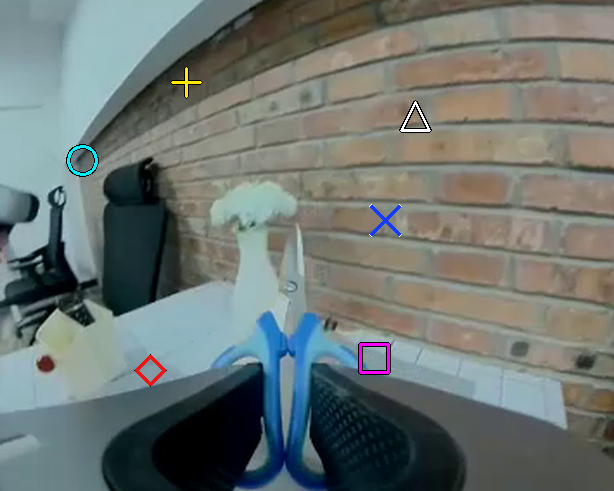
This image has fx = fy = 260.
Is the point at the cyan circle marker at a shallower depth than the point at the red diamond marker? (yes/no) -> no
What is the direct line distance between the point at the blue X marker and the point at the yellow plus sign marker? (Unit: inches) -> 28.5 in
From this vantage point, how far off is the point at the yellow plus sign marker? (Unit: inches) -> 26.4 in
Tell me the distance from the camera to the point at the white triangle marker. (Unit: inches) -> 14.0 in
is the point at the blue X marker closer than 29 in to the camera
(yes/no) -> yes
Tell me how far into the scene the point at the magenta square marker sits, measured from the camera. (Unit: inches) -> 16.1 in
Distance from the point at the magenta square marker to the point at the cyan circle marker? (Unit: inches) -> 115.1 in
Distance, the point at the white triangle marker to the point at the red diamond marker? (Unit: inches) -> 22.9 in
